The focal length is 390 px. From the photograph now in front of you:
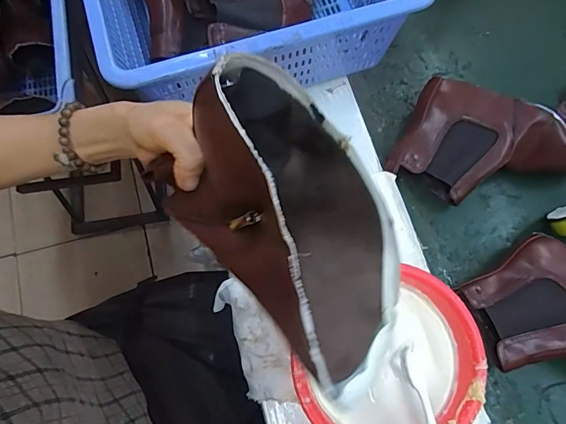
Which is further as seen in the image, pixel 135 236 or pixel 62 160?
pixel 135 236

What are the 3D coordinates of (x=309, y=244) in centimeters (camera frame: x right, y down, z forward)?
(2.0, 2.5, 29.3)

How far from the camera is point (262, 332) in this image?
0.458m

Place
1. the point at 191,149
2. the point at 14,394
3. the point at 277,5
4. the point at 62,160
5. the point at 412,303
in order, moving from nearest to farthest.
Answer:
the point at 14,394
the point at 191,149
the point at 62,160
the point at 412,303
the point at 277,5

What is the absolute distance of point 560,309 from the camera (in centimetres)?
43.9

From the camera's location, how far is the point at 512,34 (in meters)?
0.663

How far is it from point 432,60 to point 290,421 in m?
0.575

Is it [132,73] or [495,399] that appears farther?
[495,399]

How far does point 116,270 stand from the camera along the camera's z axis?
4.133 ft

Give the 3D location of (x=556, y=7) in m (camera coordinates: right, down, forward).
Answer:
(0.483, -0.359, 0.681)

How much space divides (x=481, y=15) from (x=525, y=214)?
36.3cm

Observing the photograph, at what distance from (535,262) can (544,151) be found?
160 millimetres

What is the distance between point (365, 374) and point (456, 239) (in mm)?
307

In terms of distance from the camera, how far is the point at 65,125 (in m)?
0.346

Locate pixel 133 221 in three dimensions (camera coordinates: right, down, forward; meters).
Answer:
(-0.482, 0.032, 1.281)

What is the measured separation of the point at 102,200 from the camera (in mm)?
1423

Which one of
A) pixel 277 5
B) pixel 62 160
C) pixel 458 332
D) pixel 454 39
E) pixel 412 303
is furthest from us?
pixel 454 39

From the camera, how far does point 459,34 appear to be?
2.142 feet

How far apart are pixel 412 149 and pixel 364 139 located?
0.227ft

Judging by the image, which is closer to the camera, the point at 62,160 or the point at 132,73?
the point at 62,160

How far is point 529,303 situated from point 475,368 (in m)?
0.130

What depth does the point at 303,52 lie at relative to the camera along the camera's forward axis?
46.8 cm

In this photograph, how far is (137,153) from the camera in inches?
14.07
